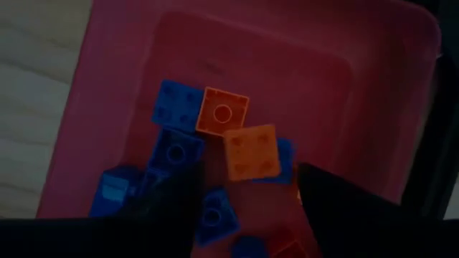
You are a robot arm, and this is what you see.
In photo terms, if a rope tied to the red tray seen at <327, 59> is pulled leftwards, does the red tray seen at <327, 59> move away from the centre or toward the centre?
toward the centre
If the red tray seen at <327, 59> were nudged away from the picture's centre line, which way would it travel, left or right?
right
